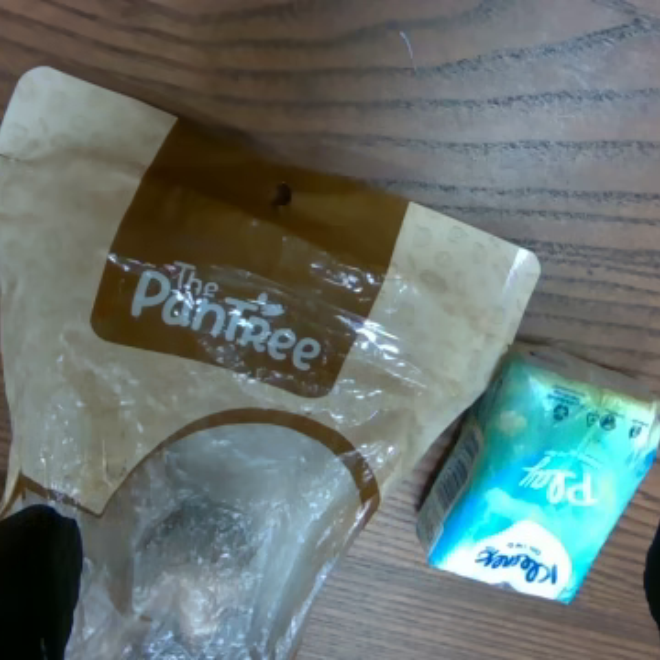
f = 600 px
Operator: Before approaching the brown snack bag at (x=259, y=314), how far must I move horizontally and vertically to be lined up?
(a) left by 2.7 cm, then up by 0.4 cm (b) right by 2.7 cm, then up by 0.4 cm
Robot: a
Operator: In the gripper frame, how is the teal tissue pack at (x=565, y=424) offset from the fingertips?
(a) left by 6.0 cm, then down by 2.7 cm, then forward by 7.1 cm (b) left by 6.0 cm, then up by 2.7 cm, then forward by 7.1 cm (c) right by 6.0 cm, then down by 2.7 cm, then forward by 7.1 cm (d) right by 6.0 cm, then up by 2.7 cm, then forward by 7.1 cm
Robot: c
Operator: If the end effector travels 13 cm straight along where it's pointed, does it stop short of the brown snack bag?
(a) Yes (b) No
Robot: b
